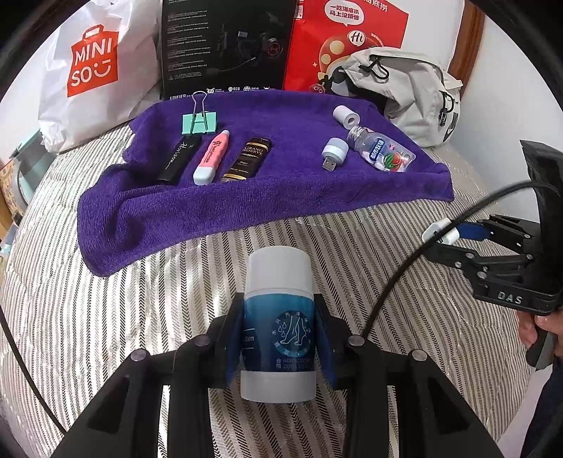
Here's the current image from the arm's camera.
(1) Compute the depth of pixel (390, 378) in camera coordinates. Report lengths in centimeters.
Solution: approximately 6.3 cm
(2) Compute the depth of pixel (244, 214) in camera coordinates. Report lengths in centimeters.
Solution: approximately 14.7 cm
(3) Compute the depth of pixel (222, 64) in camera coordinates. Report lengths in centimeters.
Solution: approximately 25.2 cm
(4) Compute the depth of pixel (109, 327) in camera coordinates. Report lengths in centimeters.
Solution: approximately 10.2 cm
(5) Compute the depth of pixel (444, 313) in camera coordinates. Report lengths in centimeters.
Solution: approximately 13.3 cm
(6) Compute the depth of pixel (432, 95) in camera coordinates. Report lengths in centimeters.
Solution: approximately 22.0 cm
